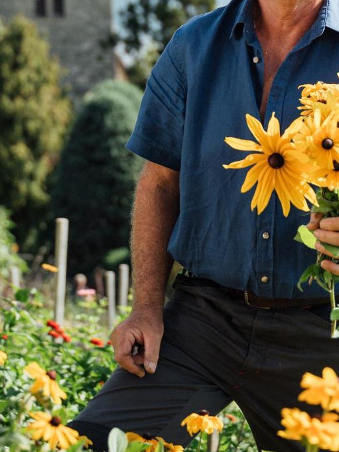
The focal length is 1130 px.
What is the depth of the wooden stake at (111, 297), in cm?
635.5
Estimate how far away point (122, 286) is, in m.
6.848
